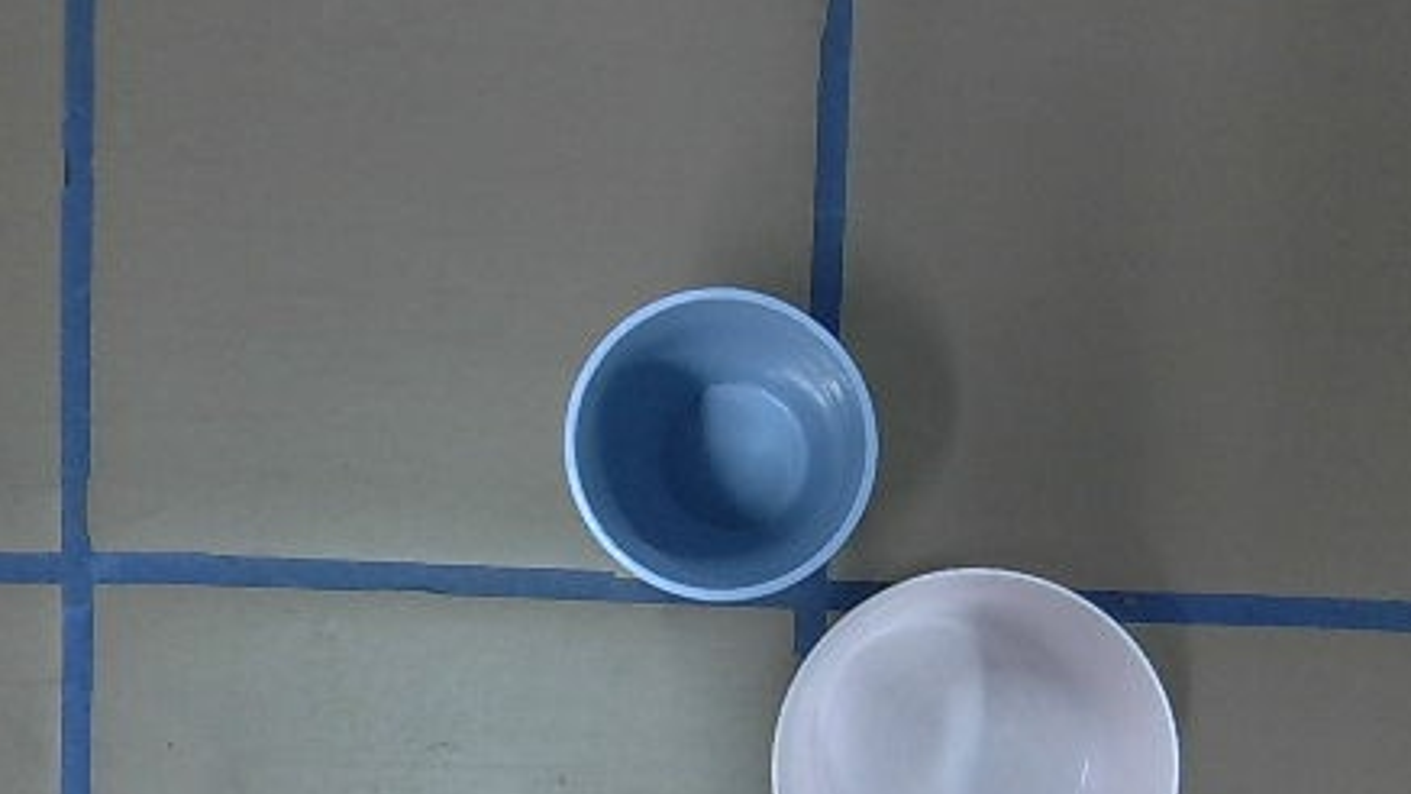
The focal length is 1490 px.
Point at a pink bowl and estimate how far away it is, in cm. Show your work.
Position in the image: (979, 766)
Endpoints: (773, 769), (1180, 769)
Apparent size = 1180 - 773 = 407 px
True size ≈ 12.4 cm
Depth = focal length · true size / apparent size = 1490 · 12.4 / 407 = 45.4 cm
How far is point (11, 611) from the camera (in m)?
0.491
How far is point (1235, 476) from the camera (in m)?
0.475
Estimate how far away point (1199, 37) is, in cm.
46.4
